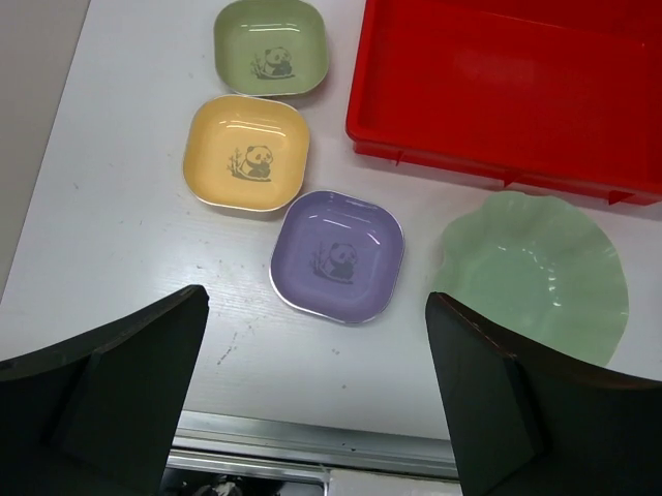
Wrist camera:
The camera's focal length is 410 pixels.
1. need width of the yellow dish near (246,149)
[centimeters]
Probably around 14.3 centimeters.
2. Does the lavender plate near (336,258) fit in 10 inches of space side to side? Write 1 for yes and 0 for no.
1
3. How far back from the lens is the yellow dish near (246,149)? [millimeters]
Somewhere near 515 millimeters.
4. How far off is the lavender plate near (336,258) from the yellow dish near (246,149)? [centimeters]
18.0 centimeters
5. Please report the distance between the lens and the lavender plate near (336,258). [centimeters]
It's about 49.8 centimeters away.
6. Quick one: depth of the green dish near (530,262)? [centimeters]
51.6 centimeters, roughly.
